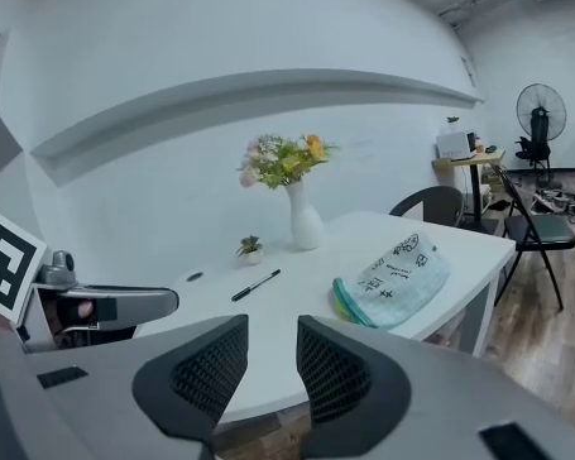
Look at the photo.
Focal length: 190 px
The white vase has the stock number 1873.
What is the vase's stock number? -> The vase's stock number is 1873.
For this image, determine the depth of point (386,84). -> 115.3 centimetres
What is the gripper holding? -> Nothing
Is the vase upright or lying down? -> The vase is standing upright.
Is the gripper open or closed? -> Partly open
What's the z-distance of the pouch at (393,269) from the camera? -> 26.2 centimetres
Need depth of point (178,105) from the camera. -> 67.3 centimetres
